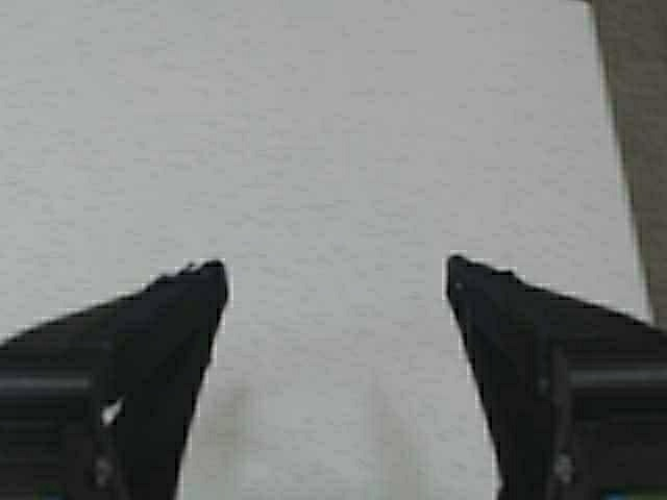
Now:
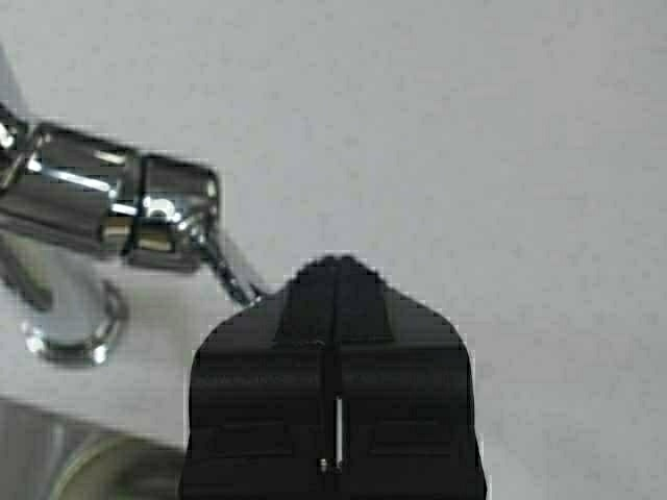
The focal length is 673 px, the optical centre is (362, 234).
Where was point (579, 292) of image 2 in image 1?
[333, 286]
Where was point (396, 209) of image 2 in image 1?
[125, 258]
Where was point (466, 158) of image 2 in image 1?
[193, 189]
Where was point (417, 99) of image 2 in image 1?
[134, 145]
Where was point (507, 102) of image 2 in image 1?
[229, 123]
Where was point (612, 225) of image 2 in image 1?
[357, 211]
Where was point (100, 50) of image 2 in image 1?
out of view
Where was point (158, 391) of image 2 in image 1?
out of view
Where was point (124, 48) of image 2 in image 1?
out of view
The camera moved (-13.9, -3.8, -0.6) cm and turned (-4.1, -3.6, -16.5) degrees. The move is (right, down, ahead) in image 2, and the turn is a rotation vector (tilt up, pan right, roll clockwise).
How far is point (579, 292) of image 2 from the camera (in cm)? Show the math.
Same point in image 1: (333, 286)
Lens distortion: small
With the camera's turn undone = (333, 286) rotated by (4.1, 3.6, 16.5) degrees = (368, 234)
Shift in x = 368 - 579 = -211 px
Pixels from centre = 368 - 362 = 6 px
Depth = (focal length · move right - pixels from centre · move ahead) / shift = (673 · (-13.9) - 6 · (-0.6)) / (-211) = (-9354.7 - (-3.6)) / (-211) = -9351.1 / (-211) = 44.3 cm
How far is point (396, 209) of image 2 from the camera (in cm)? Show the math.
Same point in image 1: (125, 258)
Lens distortion: small
With the camera's turn undone = (125, 258) rotated by (4.1, 3.6, 16.5) degrees = (180, 149)
Shift in x = 180 - 396 = -216 px
Pixels from centre = 180 - 362 = -182 px
Depth = (focal length · move right - pixels from centre · move ahead) / shift = (673 · (-13.9) - (-182) · (-0.6)) / (-216) = (-9354.7 - 109.2) / (-216) = -9463.9 / (-216) = 43.8 cm
